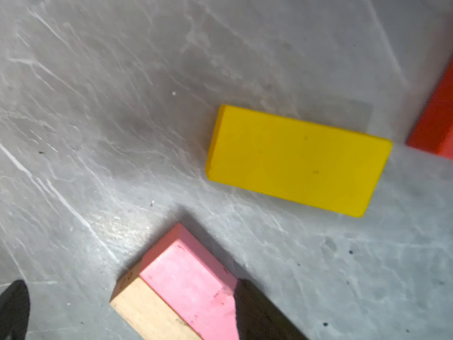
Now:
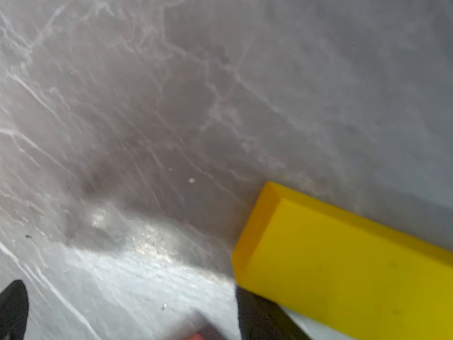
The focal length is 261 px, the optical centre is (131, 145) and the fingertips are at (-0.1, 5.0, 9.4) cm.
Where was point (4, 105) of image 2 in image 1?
[25, 38]
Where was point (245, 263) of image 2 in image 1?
[210, 159]
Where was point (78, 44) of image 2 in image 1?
out of view
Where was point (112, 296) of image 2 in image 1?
[110, 199]
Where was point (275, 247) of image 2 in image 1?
[229, 143]
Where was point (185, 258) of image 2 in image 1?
[169, 159]
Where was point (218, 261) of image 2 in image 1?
[194, 159]
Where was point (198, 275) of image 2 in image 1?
[179, 172]
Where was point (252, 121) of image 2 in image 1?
[218, 43]
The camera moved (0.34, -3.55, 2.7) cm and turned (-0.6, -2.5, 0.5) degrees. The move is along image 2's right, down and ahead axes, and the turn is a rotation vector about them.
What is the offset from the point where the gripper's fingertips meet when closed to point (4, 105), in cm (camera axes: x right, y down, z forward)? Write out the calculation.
Match in image 1: (25, 38)
Lens distortion: small, but non-square pixels can throw off triangulation
Depth by eye ≈ 10.5 cm
Right of the camera = (x − centre x) × depth ÷ focal length = (4 − 131) × 10.5 ÷ 261 = -5.1 cm
Down from the camera = (y − centre y) × depth ÷ focal length = (105 − 145) × 10.5 ÷ 261 = -1.6 cm
From the fingertips = (right, down, depth) − fingertips = (-5.1, -1.6, 10.5) − (-0.1, 5.0, 9.4) = (-5.0, -6.6, 1.1) cm
Between the fingers? no
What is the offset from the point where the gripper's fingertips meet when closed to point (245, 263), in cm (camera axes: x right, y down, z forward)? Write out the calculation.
Match in image 1: (210, 159)
Lens distortion: small
With the camera's turn undone = (210, 159) rotated by (0.6, 2.5, -0.5) degrees = (223, 156)
Disparity in y = 156 − 263 = -107 px
Pixels from centre = 156 − 145 = 11 px
Depth = (focal length × move down − pixels from centre × move ahead) ÷ disparity = (261 × (-3.55) − 11 × 2.7) ÷ (-107) = (-926.55 − 29.7) ÷ (-107) = -956.25 ÷ (-107) = 8.9 cm
Right of the camera ≈ 3.9 cm
Down from the camera ≈ 3.8 cm
From the fingertips = (right, down, depth) − fingertips = (3.9, 3.8, 8.9) − (-0.1, 5.0, 9.4) = (4.0, -1.2, -0.5) cm
Between the fingers? maybe
